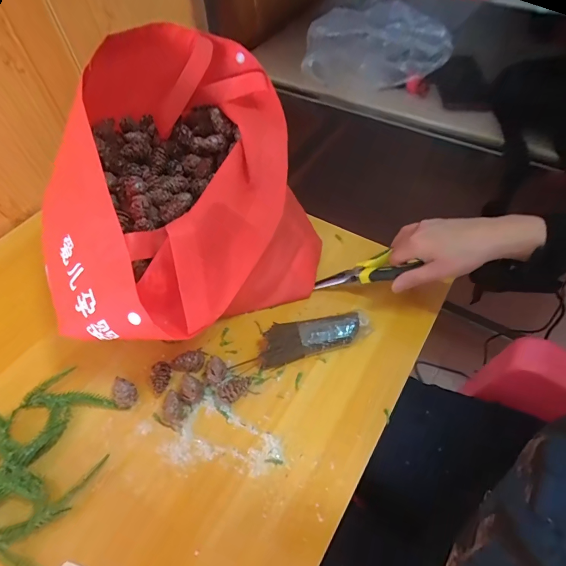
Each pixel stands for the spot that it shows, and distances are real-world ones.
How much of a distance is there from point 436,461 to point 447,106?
21.05 inches

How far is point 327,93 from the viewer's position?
66.7 cm

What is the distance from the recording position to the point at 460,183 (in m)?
0.697

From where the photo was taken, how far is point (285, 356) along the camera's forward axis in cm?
41.2

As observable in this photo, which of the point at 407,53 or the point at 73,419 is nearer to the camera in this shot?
the point at 73,419

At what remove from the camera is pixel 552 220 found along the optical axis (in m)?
0.361

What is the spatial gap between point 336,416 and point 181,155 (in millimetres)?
379

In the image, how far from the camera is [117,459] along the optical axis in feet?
1.200

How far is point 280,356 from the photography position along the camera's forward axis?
411 mm

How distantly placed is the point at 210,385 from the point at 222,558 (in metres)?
0.156

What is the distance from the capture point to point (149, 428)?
38.3 cm

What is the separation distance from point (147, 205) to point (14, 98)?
27.3 cm

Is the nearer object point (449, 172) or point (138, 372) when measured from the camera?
point (138, 372)

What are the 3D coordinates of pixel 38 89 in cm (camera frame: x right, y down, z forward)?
(-34.5, -27.3, 52.4)

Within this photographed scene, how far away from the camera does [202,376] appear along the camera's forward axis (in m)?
0.412

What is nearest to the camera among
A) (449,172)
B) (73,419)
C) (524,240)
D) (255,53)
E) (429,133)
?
(524,240)

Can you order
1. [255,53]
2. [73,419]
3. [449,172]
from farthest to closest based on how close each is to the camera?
[255,53] → [449,172] → [73,419]

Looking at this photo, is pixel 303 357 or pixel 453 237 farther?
pixel 303 357

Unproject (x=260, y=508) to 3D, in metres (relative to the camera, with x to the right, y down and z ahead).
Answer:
(-0.020, 0.208, 0.338)

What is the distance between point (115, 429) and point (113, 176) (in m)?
0.298

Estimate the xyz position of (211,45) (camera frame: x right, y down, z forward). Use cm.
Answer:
(-8.8, -29.2, 45.8)

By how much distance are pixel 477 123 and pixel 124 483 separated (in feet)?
2.255

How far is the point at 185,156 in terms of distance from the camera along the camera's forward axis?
1.641 ft
